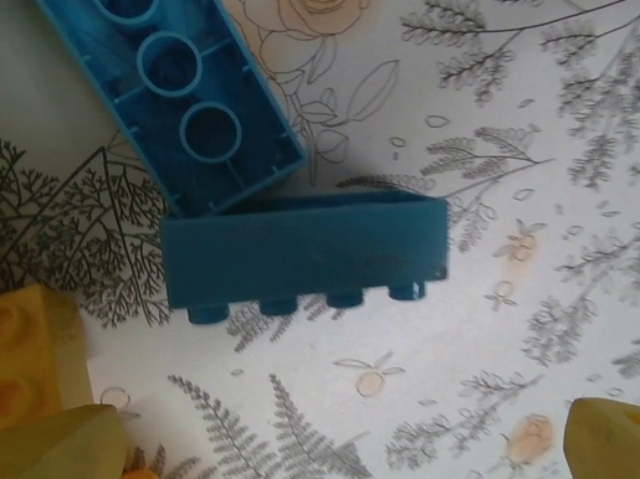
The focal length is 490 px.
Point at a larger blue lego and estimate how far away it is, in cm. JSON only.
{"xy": [144, 22], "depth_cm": 9.8}
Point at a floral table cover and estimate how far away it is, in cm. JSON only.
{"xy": [536, 87], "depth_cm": 14.5}
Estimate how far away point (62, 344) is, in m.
0.11
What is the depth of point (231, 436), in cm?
14.3
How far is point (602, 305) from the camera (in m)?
0.17
